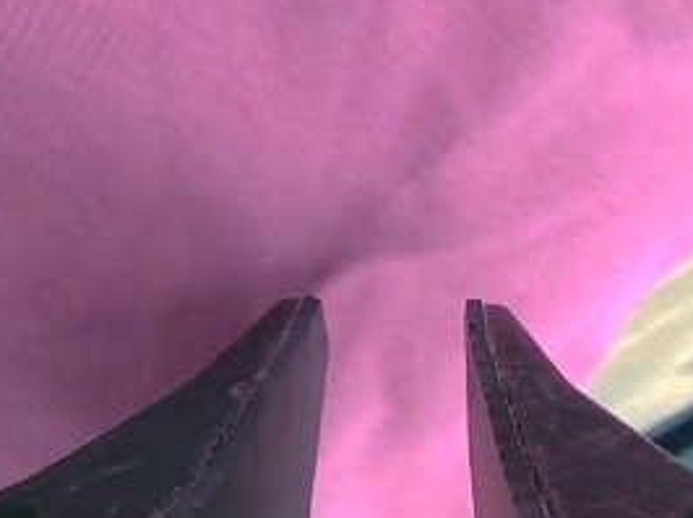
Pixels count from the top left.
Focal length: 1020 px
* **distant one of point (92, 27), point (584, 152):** point (584, 152)
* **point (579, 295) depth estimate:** 185mm
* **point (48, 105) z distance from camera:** 119mm
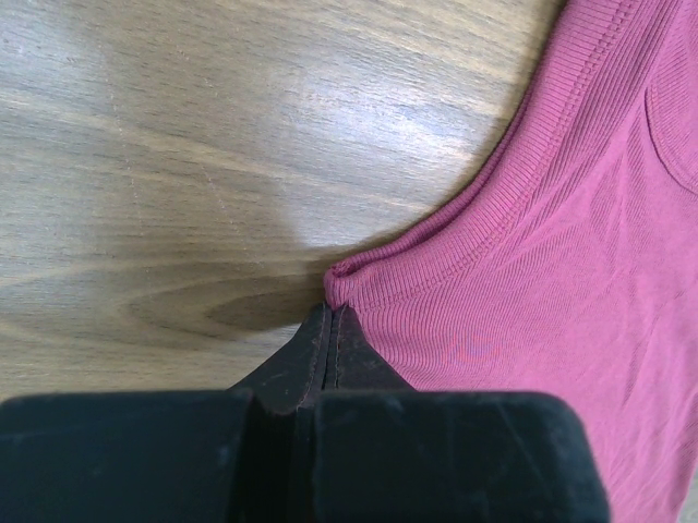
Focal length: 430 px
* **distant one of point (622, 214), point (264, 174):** point (622, 214)
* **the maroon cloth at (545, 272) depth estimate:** 183mm
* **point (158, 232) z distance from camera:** 122mm
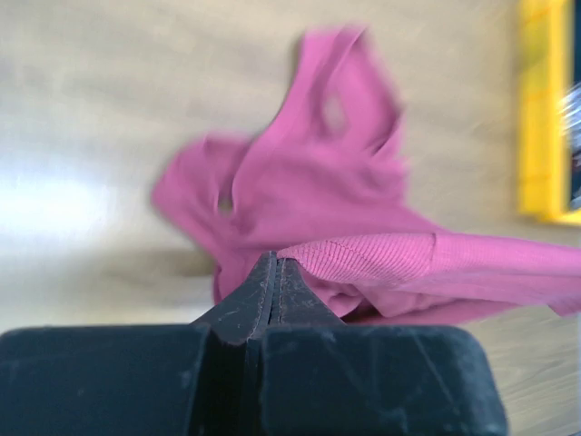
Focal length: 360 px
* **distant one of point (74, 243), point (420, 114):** point (420, 114)
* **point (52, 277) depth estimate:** 264mm
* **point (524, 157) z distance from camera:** 536mm
